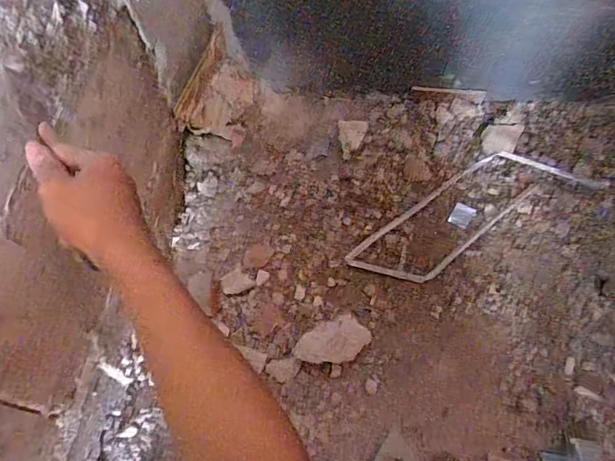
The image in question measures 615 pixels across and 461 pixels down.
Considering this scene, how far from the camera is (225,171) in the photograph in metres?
0.849

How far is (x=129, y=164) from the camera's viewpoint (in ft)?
1.990

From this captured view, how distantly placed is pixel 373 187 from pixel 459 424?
0.431 meters

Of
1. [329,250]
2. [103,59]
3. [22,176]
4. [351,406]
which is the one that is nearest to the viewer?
[22,176]

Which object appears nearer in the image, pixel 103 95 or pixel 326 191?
pixel 103 95

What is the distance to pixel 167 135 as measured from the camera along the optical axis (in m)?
0.720

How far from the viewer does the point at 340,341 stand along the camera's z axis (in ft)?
2.113

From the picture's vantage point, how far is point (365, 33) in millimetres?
884

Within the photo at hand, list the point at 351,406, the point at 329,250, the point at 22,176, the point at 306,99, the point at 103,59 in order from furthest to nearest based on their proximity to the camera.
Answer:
the point at 306,99 > the point at 329,250 > the point at 351,406 > the point at 103,59 > the point at 22,176

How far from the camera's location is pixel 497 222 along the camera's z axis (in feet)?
2.576

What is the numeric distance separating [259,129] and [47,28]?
18.46 inches

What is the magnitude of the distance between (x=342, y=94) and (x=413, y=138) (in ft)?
0.589

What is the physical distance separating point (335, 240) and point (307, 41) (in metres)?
0.421

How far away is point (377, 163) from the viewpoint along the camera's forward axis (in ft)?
2.788

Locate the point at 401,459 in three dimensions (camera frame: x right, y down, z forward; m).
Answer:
(0.130, 0.316, 0.594)

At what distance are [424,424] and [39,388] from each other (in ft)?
1.598

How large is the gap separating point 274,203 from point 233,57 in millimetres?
294

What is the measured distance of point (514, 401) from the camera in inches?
25.36

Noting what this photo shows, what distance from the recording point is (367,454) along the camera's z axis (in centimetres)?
59.9

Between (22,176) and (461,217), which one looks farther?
(461,217)

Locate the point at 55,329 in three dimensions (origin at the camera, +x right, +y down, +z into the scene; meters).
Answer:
(-0.262, 0.103, 0.475)

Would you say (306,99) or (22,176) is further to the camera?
(306,99)

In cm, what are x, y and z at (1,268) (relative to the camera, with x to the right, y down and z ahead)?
(-26.8, 3.4, 40.4)
